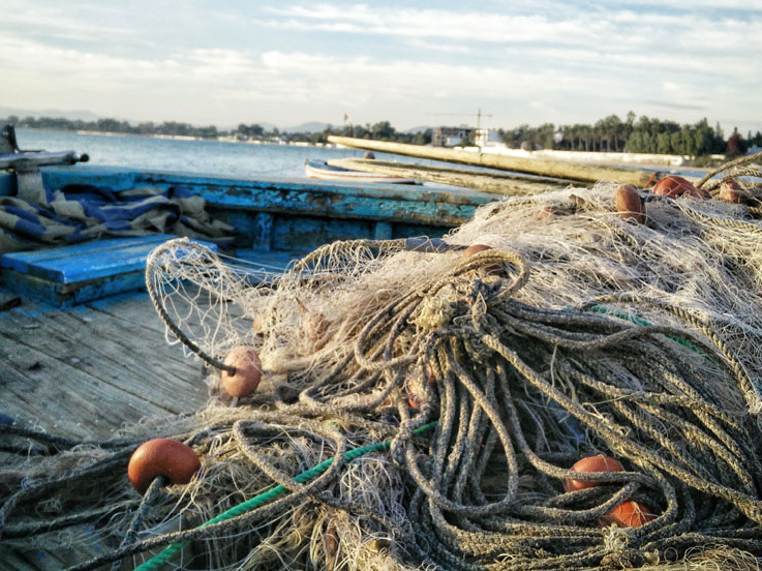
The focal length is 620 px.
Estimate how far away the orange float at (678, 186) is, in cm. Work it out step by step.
Endpoints: (652, 191), (698, 191)
Actual span: about 24.0 cm
Apparent span = 698 - 652 = 46 px
Depth = focal length * actual span / apparent span = 620 * 24.0 / 46 = 323.5 cm
